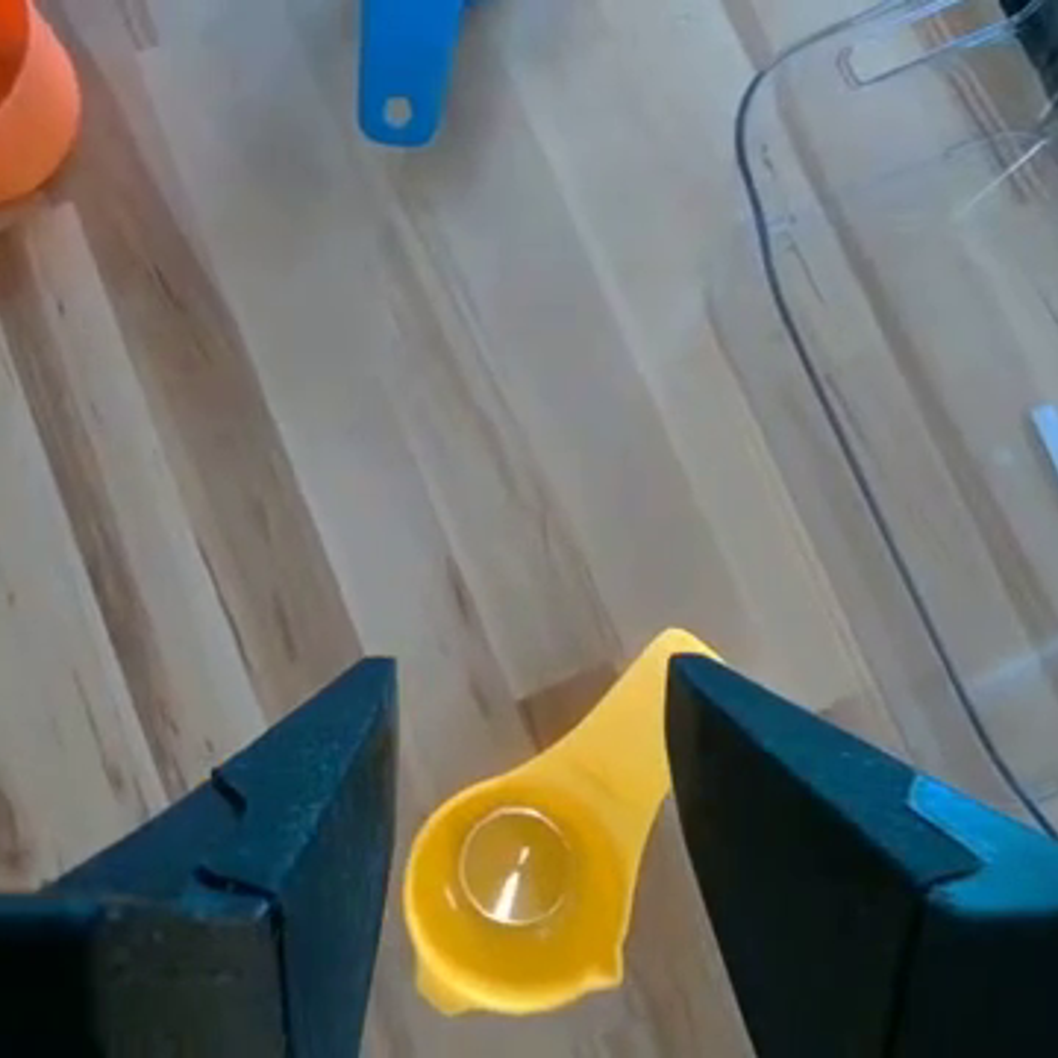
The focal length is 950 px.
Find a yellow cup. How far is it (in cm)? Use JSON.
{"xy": [530, 847], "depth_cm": 33.4}
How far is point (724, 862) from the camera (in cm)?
8.8
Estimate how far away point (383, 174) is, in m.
0.371
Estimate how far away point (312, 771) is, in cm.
7.4
